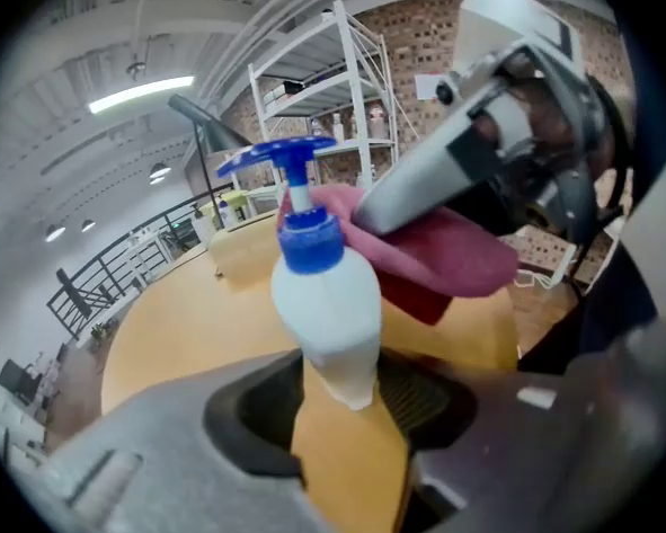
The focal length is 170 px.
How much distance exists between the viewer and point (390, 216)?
0.080m

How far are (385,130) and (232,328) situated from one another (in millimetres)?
1573

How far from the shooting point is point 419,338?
0.177 m

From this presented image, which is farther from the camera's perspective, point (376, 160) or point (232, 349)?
point (376, 160)

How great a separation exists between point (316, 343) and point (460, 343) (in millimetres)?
187

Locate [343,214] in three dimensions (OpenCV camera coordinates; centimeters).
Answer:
(0.6, -3.0, 9.5)

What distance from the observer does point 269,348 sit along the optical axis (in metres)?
0.199

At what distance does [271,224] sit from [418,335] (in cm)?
36.6

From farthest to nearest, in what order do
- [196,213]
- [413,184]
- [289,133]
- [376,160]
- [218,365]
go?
[289,133], [376,160], [196,213], [218,365], [413,184]

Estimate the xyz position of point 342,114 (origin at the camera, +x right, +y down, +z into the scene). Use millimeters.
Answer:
(81, -1417, 1258)

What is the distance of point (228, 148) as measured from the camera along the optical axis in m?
0.345

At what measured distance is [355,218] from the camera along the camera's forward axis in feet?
0.301

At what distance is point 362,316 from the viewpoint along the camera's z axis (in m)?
0.070

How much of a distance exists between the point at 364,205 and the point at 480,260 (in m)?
0.066

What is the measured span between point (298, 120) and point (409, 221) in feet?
7.432

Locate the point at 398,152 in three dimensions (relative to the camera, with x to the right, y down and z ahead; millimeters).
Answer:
(547, -959, 1213)

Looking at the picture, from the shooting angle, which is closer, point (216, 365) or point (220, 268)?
point (216, 365)

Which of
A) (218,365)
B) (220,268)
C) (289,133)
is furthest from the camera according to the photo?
(289,133)

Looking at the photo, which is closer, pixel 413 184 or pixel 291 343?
pixel 413 184

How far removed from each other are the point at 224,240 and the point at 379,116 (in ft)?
4.553

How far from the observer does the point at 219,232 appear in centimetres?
38.7

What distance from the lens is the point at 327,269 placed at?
6.5cm

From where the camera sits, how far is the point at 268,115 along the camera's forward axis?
1.068 meters
